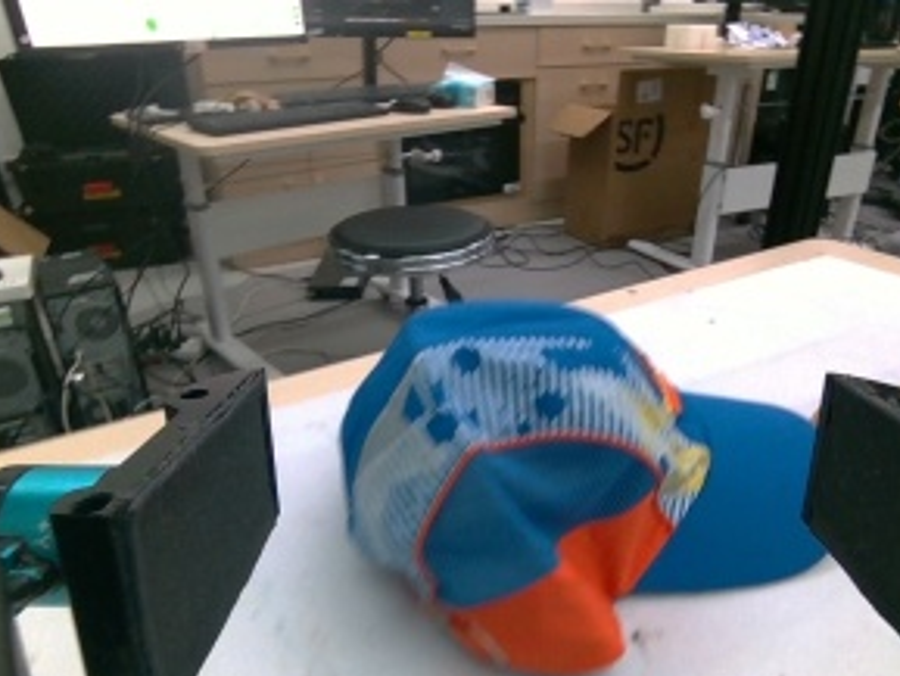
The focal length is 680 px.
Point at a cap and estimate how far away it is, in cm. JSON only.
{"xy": [562, 484], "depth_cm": 24.3}
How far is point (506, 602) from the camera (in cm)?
22.1
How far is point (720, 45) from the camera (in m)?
2.248
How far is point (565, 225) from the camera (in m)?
2.910
